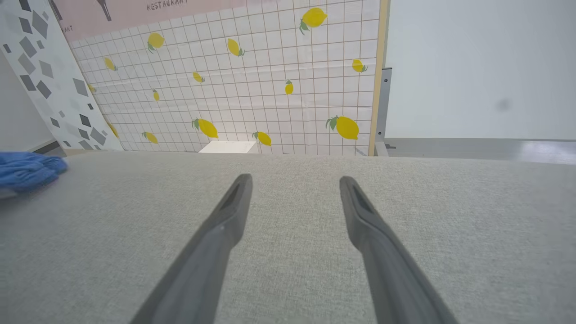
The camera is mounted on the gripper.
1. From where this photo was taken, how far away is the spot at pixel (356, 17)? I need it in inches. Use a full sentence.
The camera is separated from the spot at pixel (356, 17) by 24.7 inches.
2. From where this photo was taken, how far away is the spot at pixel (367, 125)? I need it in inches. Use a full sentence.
The camera is separated from the spot at pixel (367, 125) by 30.8 inches.
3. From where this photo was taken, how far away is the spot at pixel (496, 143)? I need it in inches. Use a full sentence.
The camera is separated from the spot at pixel (496, 143) by 33.7 inches.
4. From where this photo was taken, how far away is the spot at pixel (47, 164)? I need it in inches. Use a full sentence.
The camera is separated from the spot at pixel (47, 164) by 14.5 inches.
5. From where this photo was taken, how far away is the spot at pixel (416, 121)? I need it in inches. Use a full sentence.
The camera is separated from the spot at pixel (416, 121) by 34.9 inches.
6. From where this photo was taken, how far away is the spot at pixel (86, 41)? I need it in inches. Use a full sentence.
The camera is separated from the spot at pixel (86, 41) by 34.2 inches.
